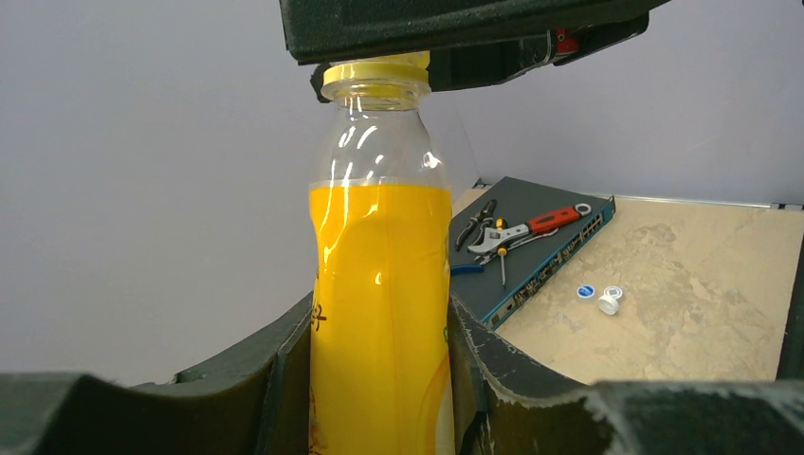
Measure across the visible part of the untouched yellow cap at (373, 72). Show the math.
True size ≈ 2.7 cm
Endpoints: (324, 72), (427, 72)
Size in the image = 427 - 324 = 103 px
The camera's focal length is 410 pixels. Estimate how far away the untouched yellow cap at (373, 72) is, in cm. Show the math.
Depth = focal length * true size / size in the image = 410 * 2.7 / 103 = 10.7 cm
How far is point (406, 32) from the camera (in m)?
0.089
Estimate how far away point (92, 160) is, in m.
0.567
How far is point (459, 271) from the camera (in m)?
0.811
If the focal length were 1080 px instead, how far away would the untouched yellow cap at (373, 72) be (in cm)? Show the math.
Depth = focal length * true size / size in the image = 1080 * 2.7 / 103 = 28.3 cm
